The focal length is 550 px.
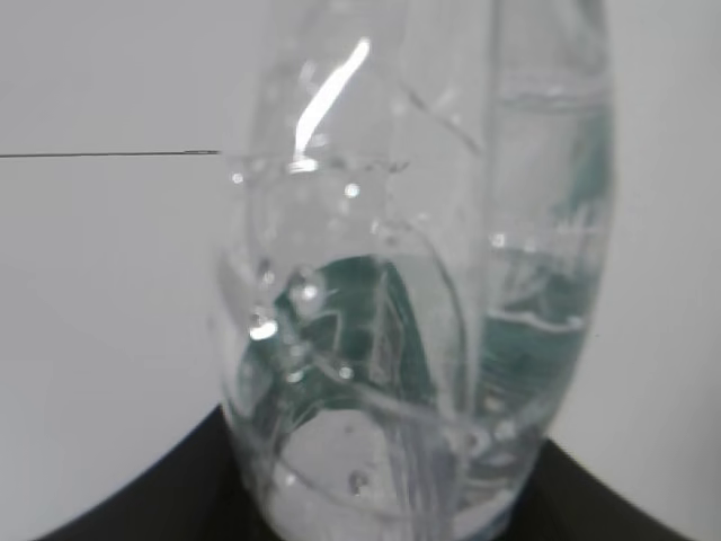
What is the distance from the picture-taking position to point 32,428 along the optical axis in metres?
0.364

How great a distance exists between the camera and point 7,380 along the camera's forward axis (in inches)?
14.54

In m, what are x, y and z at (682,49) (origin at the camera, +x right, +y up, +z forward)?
(0.140, 0.088, 0.244)

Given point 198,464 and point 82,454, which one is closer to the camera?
point 198,464

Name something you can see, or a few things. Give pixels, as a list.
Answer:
- bottle [417, 292]

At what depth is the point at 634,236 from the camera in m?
0.281

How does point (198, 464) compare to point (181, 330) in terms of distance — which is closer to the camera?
point (198, 464)

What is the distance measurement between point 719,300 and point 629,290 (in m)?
0.065

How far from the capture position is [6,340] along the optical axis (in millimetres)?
373

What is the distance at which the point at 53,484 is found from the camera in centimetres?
35.8

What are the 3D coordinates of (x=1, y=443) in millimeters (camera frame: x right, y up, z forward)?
(-233, -125, 363)

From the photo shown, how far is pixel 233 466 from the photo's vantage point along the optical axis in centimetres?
8.5

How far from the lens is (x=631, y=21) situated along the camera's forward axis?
28.4cm

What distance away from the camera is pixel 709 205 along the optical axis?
22.7cm

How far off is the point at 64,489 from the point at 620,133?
396 millimetres

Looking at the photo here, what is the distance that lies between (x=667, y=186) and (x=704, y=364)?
8.0 cm

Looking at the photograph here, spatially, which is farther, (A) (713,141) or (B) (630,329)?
(B) (630,329)

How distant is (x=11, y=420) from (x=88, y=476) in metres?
0.063
